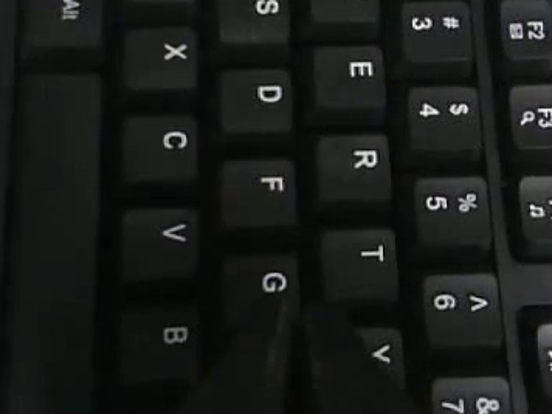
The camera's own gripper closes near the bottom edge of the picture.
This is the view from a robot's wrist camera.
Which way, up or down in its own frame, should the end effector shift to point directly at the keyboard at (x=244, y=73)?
up
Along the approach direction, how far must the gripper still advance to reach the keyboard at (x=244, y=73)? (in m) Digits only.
0.05
